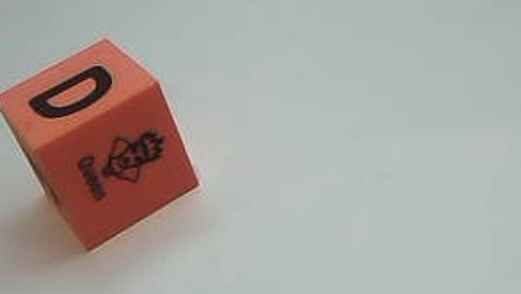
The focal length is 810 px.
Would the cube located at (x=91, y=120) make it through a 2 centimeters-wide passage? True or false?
false
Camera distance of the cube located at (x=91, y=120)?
28.5 centimeters
